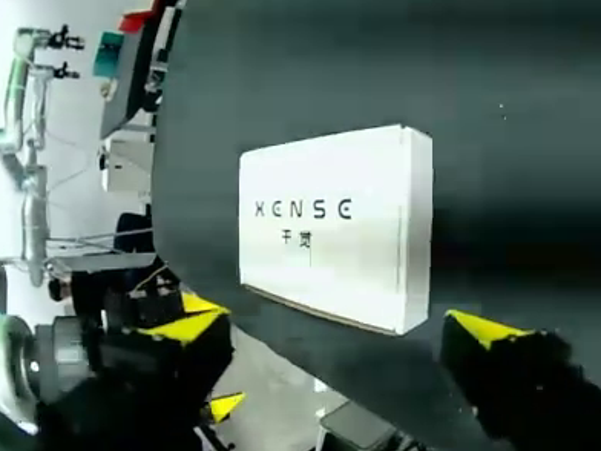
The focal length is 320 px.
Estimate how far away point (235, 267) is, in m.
0.429
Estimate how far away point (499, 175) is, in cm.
20.2
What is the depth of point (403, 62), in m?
0.256
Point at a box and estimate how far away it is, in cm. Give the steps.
Location: (341, 223)
Endpoints: (335, 134), (335, 319)
Size in the image = 319 − 134 = 185 px
True size ≈ 14.9 cm
Distance = focal length × true size / size in the image = 320 × 14.9 / 185 = 25.8 cm
